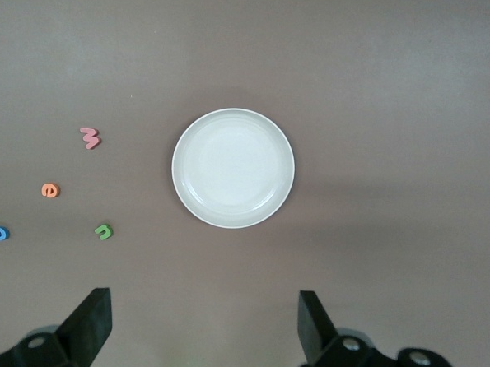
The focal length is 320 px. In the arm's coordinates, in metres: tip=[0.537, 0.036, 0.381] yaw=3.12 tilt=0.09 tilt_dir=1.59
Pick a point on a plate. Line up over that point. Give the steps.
Plate: at (232, 163)
Going straight down, the gripper lands at: (218, 171)
Offset right in the picture ≈ 0.024 m
Offset up in the picture ≈ 0.015 m
Picture right, in the arm's axes = (cos(yaw), sin(yaw)) = (cos(3.12), sin(3.12)) = (-1.000, 0.022)
Picture up, in the arm's axes = (-sin(yaw), cos(yaw)) = (-0.022, -1.000)
Move = offset right × picture right + offset up × picture up = 0.024 × (-1.000, 0.022) + 0.015 × (-0.022, -1.000) = (-0.024, -0.014) m
New position = tip + move = (0.537, 0.036) + (-0.024, -0.014) = (0.513, 0.022) m
Length of the move = √((-0.024)² + (-0.014)²) = 0.028 m
Lined up before moving (within 0.02 m)? 0.028 ≥ 0.02, so no
